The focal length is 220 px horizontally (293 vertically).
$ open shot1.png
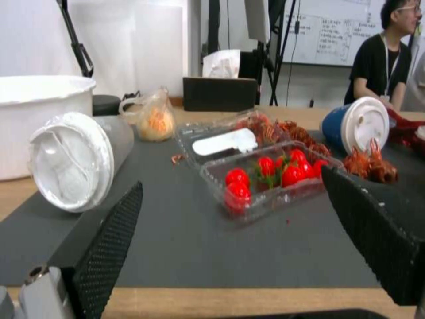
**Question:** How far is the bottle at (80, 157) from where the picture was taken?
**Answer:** approx. 24.0 cm

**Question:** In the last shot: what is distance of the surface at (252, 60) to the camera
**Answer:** approx. 237.8 cm

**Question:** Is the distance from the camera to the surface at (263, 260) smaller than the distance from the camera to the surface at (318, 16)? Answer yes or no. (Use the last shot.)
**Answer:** yes

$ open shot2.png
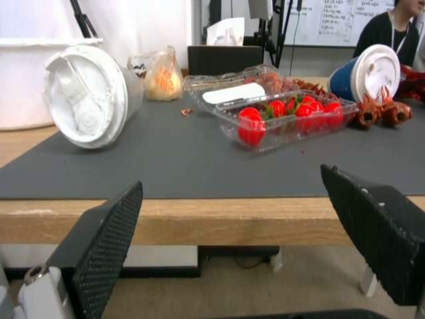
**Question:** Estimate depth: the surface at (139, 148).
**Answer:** approx. 27.0 cm

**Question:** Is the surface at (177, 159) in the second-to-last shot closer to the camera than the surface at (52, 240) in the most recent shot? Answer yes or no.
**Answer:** no

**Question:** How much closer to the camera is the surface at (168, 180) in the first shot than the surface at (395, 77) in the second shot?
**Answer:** 5.9 cm

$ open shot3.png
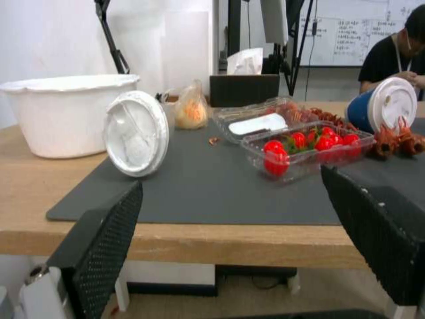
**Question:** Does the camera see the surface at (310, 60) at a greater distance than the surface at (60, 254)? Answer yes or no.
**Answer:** yes

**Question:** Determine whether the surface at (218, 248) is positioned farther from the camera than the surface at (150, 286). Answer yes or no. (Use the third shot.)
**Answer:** no

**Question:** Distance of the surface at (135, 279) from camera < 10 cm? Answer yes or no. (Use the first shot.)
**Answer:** no

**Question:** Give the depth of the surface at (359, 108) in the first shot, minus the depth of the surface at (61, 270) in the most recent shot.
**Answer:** 32.8 cm

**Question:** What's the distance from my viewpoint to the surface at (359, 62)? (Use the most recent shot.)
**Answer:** approx. 241.9 cm

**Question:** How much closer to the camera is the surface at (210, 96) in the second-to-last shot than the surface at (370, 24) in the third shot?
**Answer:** 192.4 cm

